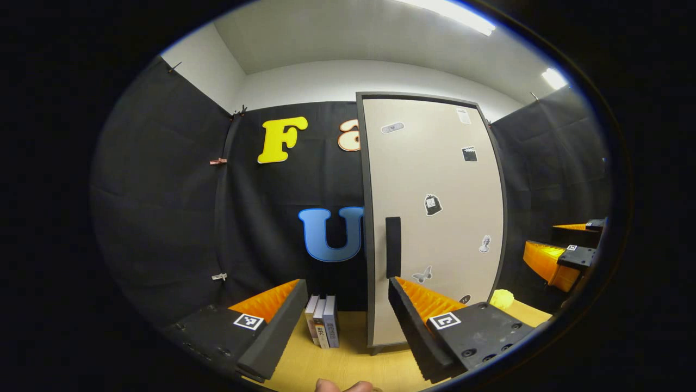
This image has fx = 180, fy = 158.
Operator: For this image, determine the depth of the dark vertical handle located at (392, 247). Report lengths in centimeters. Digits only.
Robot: 33.1
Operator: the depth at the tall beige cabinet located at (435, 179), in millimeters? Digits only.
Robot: 355
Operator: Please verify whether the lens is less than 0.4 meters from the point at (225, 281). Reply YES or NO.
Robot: NO.
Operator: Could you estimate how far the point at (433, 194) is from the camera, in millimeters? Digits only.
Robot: 352
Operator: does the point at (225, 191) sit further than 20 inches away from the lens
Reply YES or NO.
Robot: YES.
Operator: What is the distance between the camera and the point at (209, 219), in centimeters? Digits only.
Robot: 70.5
